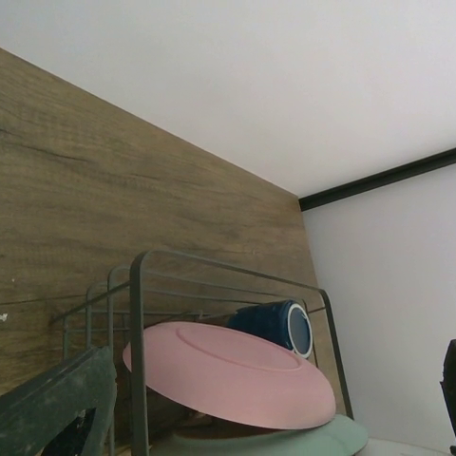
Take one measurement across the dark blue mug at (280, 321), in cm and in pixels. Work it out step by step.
Physical span ≈ 10.0 cm
Endpoints: (244, 307), (312, 334)
Apparent span = √((312 − 244)² + (334 − 307)²) = 73 px
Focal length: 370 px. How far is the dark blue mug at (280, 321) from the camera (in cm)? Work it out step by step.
Distance = focal length × physical span ÷ apparent span = 370 × 10.0 ÷ 73 = 50.7 cm
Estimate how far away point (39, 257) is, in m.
0.309
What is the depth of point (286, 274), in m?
0.762
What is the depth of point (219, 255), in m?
0.561
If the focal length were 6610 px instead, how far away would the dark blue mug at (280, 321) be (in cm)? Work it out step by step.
Distance = focal length × physical span ÷ apparent span = 6610 × 10.0 ÷ 73 = 905.5 cm
